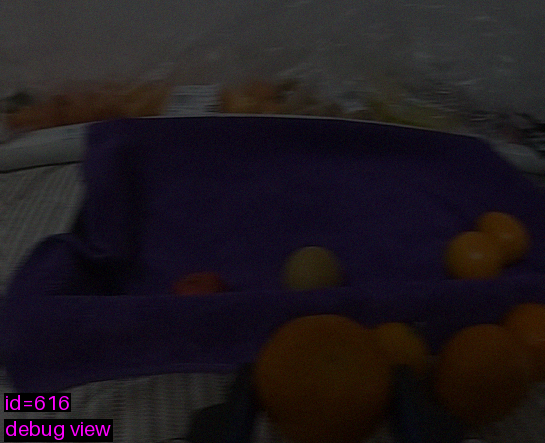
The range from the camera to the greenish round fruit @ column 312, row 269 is 7.1 inches.
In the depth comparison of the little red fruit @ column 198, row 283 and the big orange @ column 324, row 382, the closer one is the big orange.
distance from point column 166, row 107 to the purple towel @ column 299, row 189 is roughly 7.1 inches
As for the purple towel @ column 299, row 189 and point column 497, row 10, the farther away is point column 497, row 10.
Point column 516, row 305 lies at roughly 6.5 inches from the camera.
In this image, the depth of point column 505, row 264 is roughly 8.8 inches.
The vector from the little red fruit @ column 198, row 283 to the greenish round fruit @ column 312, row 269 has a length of 2.1 inches.
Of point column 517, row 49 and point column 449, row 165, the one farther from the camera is point column 517, row 49.
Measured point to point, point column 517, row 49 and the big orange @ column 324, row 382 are 21.3 inches apart.
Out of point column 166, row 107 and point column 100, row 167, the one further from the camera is point column 166, row 107.
